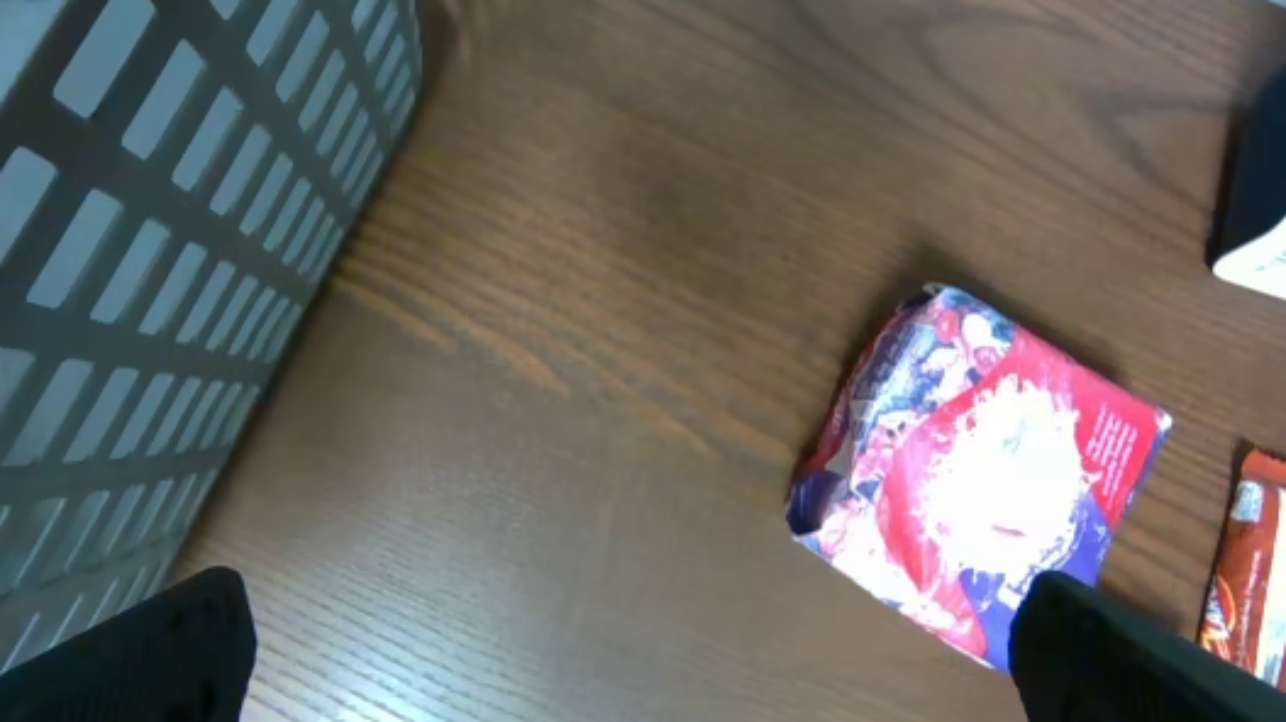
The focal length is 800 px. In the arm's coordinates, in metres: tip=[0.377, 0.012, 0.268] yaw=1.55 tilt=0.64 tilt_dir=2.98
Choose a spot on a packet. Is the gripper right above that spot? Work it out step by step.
Packet: at (1277, 557)
Spot straight below the gripper: (564, 514)
Error right in the picture ≈ 0.334 m
Error up in the picture ≈ -0.017 m
Picture right, in the arm's axes = (cos(yaw), sin(yaw)) = (cos(1.55), sin(1.55)) = (0.021, 1.000)
Picture up, in the arm's axes = (-sin(yaw), cos(yaw)) = (-1.000, 0.021)
Move = error right × picture right + error up × picture up = 0.334 × (0.021, 1.000) + (-0.017) × (-1.000, 0.021) = (0.024, 0.334) m
Target = tip + move = (0.377, 0.012) + (0.024, 0.334) = (0.401, 0.346) m
Distance to move = √(0.024² + 0.334²) = 0.335 m
Lined up (within 0.02 m)? 0.335 ≥ 0.02, so no
